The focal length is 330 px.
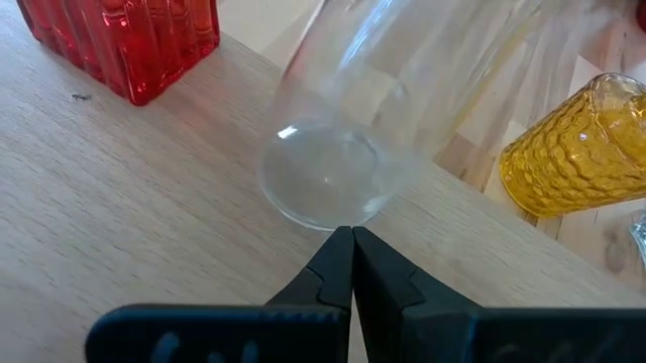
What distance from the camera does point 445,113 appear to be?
0.238 metres

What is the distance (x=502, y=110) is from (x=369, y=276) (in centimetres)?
24.3

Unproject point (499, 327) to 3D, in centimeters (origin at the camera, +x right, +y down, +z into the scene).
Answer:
(1.9, 1.6, 3.5)

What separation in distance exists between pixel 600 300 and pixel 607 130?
87mm

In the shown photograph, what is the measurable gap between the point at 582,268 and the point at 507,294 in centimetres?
5.3

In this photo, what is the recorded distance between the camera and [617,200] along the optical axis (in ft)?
0.606

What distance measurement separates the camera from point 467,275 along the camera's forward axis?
5.60 inches

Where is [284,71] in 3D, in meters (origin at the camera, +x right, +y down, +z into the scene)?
(-0.020, -0.056, 0.160)

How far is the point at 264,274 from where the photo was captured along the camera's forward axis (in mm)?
118

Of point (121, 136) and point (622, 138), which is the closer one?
point (121, 136)

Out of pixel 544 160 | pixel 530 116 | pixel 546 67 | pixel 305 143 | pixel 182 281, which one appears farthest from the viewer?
pixel 546 67

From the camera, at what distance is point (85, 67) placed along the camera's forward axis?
0.126 m

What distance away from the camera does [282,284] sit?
0.118 meters

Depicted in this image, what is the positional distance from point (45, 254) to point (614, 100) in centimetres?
26.1

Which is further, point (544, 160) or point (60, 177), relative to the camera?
point (544, 160)

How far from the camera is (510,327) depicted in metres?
0.035

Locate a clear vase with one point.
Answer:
[333,171]

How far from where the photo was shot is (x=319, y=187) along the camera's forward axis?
0.138 metres

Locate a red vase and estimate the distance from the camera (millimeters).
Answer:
[132,41], 111 millimeters
